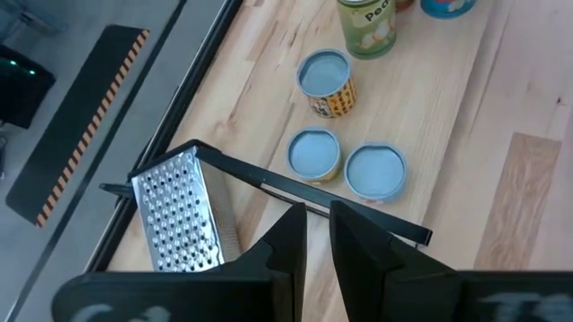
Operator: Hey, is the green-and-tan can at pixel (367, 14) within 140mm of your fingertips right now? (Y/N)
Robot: N
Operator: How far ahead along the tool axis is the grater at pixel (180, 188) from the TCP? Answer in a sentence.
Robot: Along where the gripper points, the separation between its tips and the grater at pixel (180, 188) is 0.265m.
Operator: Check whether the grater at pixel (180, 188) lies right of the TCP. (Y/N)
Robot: N
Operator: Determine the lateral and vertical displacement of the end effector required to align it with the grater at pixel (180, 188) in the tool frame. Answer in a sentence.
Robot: In gripper coordinates, pointing the fingers straight at the grater at pixel (180, 188) calls for a shift of 0.161m left and 0.112m down.
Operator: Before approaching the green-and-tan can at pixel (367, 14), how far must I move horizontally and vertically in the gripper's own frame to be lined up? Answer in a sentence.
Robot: Aligning the claw with the green-and-tan can at pixel (367, 14) in the gripper's frame takes 0.075m right and 0.102m up.
